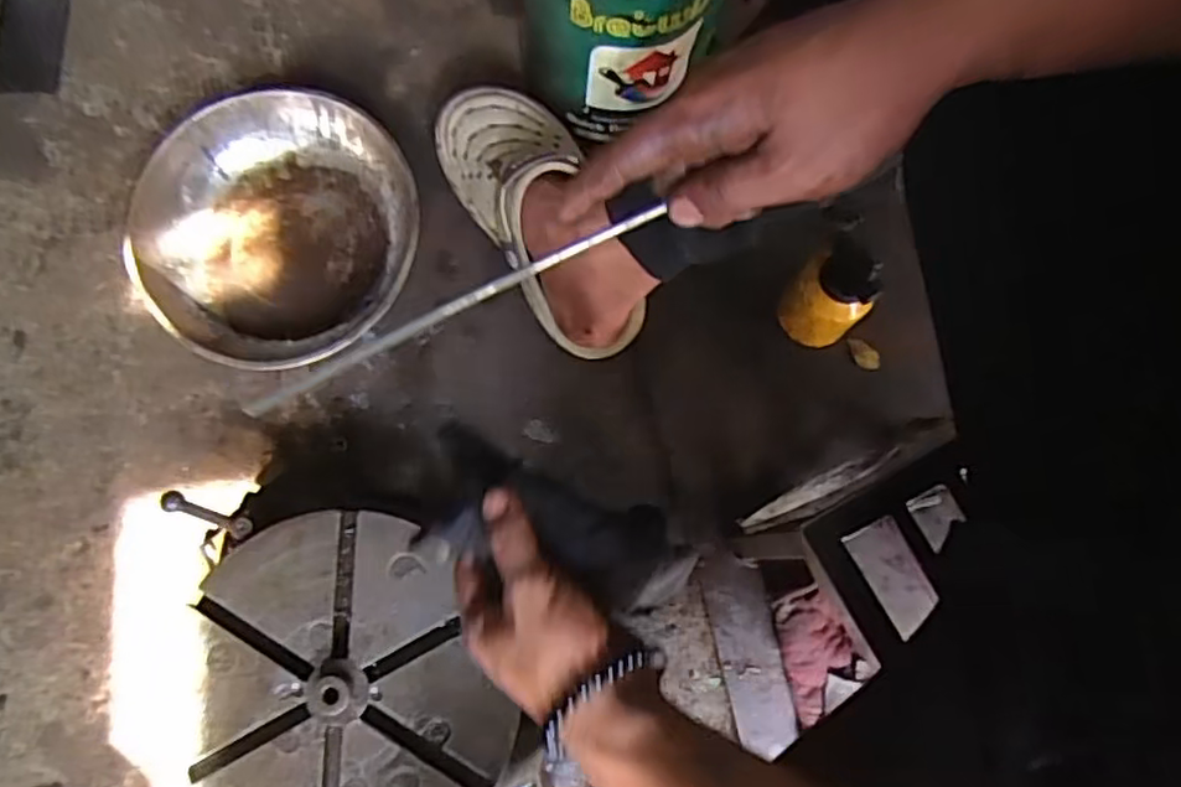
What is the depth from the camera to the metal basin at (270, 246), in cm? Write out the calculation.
Opposite edges: (125, 229), (421, 229)
True span across the view ≈ 27.3 cm
Span in pixels = 421 - 125 = 296 px
Focal length ≈ 790 px
Depth = focal length * true span / span in pixels = 790 * 27.3 / 296 = 72.9 cm
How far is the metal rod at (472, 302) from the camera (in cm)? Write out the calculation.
Opposite edges: (244, 412), (665, 203)
True span across the view ≈ 21.7 cm
Span in pixels = sqrt((665 - 244)^2 + (412 - 203)^2) = 470 px
Depth = focal length * true span / span in pixels = 790 * 21.7 / 470 = 36.5 cm
